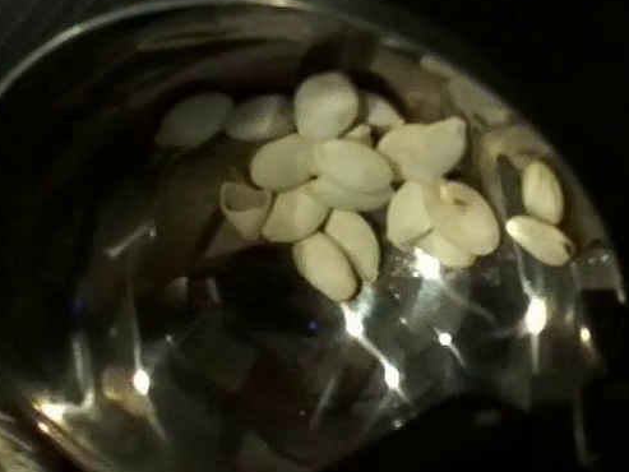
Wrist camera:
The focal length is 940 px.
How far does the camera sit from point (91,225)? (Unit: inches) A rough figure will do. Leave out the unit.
8
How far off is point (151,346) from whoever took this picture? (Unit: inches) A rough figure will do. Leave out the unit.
8
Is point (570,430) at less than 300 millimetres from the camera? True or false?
true
